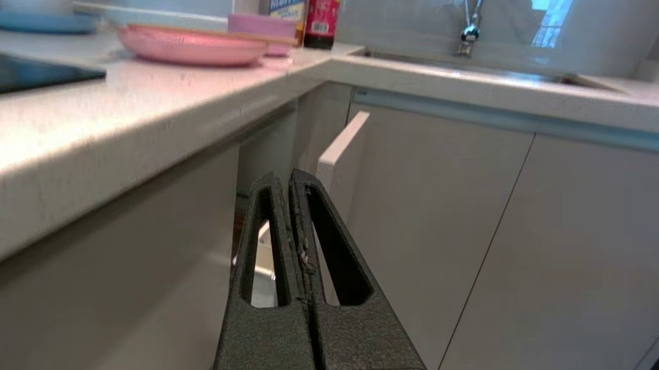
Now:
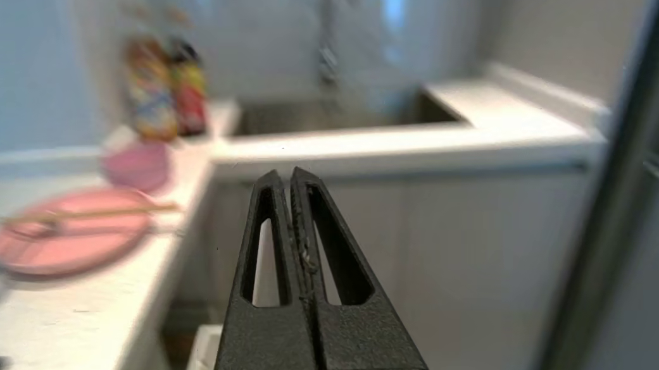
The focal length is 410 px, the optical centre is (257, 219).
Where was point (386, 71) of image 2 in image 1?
[530, 56]
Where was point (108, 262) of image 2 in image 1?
[215, 69]
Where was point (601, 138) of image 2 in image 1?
out of view
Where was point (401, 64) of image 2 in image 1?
[550, 53]
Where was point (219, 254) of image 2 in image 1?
[304, 166]
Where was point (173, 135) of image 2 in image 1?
[297, 38]
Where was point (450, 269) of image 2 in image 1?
[546, 253]
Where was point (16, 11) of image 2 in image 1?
out of view
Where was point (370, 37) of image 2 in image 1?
[525, 14]
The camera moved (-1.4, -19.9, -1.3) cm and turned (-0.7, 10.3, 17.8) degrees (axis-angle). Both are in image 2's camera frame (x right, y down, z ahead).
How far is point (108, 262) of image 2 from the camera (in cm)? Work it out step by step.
Match in image 1: (215, 69)
Lens distortion: small
Without the rotation = (215, 69) rotated by (0.7, -10.3, -17.8) degrees = (91, 89)
Disparity in y = 89 - 262 = -173 px
Pixels from centre = 89 - 219 = -130 px
Depth = (focal length * move down - pixels from centre * move ahead) / disparity = (410 * (-19.9) - (-130) * (-1.3)) / (-173) = (-8159 - 169) / (-173) = -8328 / (-173) = 48.1 cm
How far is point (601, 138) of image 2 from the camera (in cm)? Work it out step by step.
Match in image 1: out of view, so can't triangulate
Depth by eye ≈ 68.9 cm
